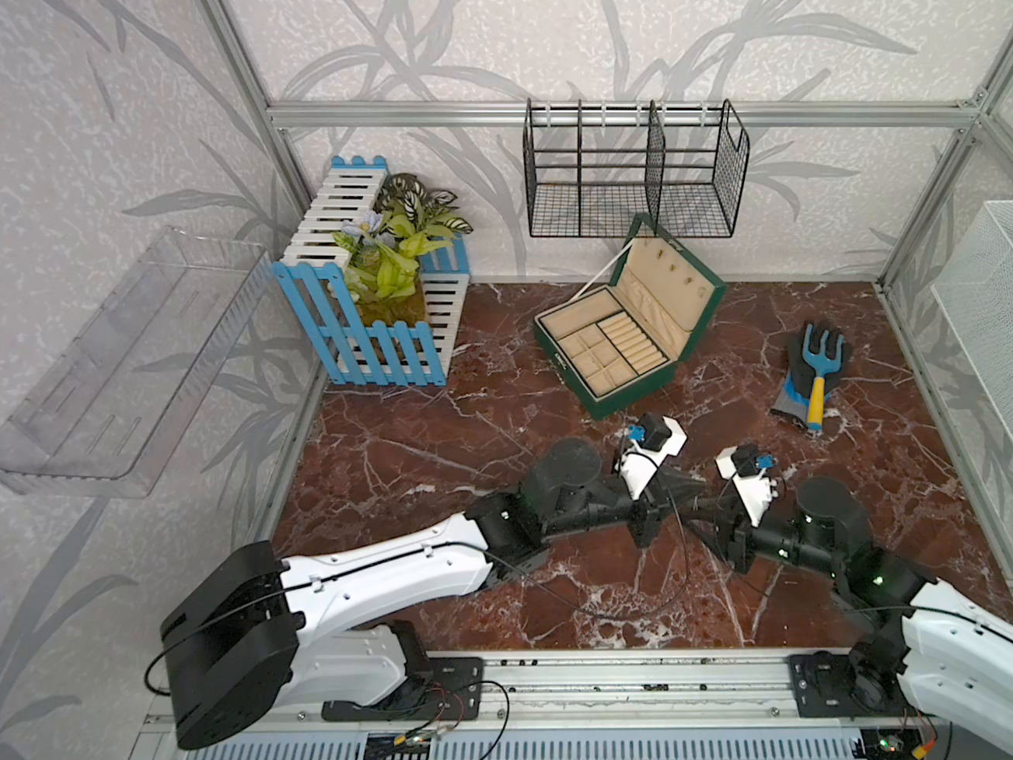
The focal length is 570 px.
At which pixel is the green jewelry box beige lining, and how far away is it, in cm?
(612, 344), 105.2 cm
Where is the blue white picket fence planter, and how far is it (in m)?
(312, 273), 0.864 m
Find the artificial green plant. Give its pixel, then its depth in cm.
(382, 249), 89.9 cm
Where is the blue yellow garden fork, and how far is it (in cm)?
(822, 362), 107.4 cm
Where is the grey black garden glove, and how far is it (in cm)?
(791, 405), 103.0 cm
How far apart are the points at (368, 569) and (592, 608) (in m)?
0.436
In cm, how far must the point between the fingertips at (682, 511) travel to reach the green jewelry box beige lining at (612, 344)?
36.6
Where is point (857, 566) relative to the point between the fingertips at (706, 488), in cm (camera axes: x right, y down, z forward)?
15.8, 7.3, -5.2
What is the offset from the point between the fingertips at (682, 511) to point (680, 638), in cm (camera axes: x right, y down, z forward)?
0.2, 18.3, 2.4
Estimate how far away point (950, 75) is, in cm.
93.7
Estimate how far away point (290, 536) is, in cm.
88.5
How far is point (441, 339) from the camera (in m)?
1.115
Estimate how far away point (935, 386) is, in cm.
111.6
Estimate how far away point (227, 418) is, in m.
0.897
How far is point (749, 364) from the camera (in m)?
1.093
